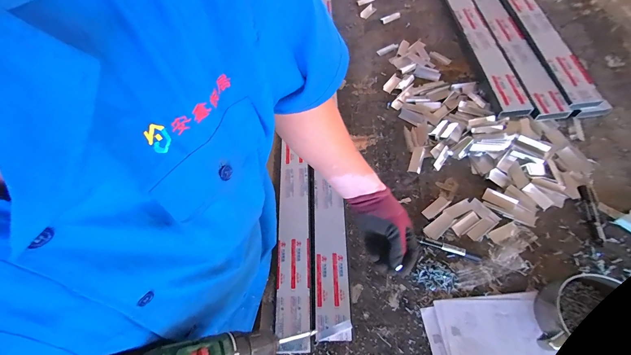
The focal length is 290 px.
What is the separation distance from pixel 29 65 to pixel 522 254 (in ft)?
2.62

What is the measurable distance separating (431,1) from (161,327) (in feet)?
3.97

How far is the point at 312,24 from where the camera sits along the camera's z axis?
297 mm

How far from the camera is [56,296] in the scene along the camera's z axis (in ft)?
0.70

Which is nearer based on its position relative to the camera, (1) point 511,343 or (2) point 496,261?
(1) point 511,343

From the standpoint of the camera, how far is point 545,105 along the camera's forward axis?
2.490 feet

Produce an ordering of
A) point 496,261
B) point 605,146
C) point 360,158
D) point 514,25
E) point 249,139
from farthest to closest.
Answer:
point 514,25 → point 605,146 → point 496,261 → point 360,158 → point 249,139

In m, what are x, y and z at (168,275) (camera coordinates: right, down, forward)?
(-0.149, 0.099, 0.288)

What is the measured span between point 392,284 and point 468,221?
9.29 inches

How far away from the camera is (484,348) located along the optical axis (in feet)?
1.83

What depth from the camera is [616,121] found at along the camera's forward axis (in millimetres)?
786

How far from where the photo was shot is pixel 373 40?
98.4 centimetres

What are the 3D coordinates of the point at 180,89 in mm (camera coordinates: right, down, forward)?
(-100, -65, 212)

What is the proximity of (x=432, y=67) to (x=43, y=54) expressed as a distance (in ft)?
3.12

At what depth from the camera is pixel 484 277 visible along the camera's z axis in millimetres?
620

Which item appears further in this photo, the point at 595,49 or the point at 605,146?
the point at 595,49

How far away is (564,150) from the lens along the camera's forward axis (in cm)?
73.2

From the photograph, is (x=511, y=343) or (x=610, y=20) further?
(x=610, y=20)

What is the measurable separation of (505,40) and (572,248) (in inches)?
24.86

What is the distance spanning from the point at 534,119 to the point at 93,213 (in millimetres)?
950

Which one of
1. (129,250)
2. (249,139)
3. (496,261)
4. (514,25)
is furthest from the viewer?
(514,25)

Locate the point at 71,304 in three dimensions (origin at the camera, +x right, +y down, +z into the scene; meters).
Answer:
(-0.194, 0.101, 0.227)

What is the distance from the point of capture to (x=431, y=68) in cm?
89.1
